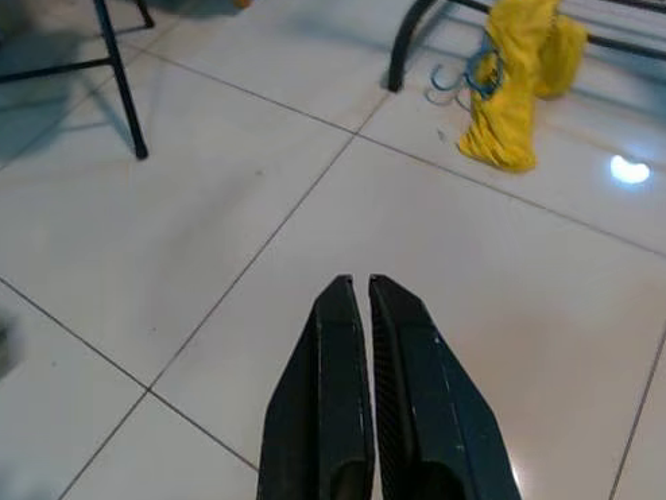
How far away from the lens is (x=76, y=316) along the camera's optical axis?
2.670 feet

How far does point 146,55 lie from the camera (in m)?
1.113

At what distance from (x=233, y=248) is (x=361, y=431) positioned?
31.63 inches

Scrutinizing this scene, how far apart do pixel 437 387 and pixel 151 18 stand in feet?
4.179

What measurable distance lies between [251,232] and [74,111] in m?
0.476

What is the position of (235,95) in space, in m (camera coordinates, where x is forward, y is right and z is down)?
(1.032, -0.188, -0.298)

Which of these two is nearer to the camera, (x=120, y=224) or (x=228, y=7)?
(x=120, y=224)

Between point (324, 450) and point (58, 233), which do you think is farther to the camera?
point (58, 233)

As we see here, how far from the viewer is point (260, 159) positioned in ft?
3.096

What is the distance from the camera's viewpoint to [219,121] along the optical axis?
3.272ft

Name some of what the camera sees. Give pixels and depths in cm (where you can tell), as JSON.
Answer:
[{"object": "crumpled yellow garment", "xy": [511, 74], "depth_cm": 90.9}, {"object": "small blue wire hanger", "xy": [461, 77]}]

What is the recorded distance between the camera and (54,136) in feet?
3.282

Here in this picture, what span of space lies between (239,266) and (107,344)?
222 millimetres

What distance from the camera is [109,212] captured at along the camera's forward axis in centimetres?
90.2

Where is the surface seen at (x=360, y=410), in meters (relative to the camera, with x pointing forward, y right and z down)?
(0.073, 0.004, 0.021)

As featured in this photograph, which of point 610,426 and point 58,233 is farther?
point 58,233

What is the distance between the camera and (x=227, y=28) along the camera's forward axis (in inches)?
44.99

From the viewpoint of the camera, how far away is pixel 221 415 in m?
0.728
